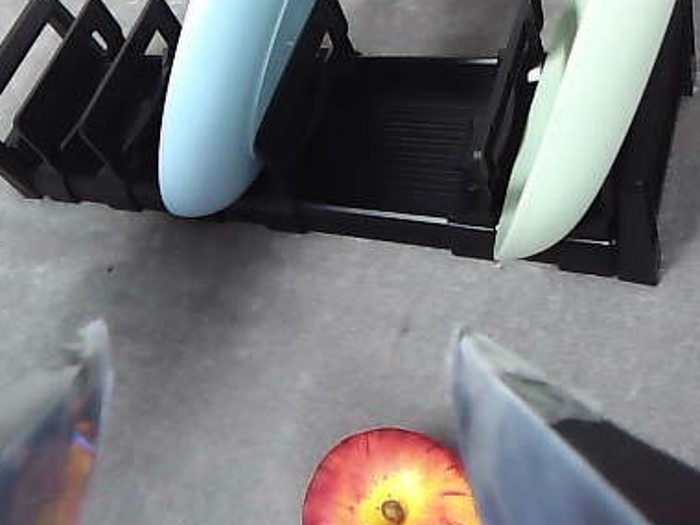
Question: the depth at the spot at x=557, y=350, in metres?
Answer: about 0.377 metres

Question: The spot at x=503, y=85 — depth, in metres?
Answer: about 0.376 metres

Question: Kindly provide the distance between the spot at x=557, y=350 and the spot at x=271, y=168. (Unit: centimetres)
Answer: about 15.9 centimetres

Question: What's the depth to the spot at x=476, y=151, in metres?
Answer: about 0.365 metres

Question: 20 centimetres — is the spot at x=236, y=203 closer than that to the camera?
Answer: nope

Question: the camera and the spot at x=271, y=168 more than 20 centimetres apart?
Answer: yep

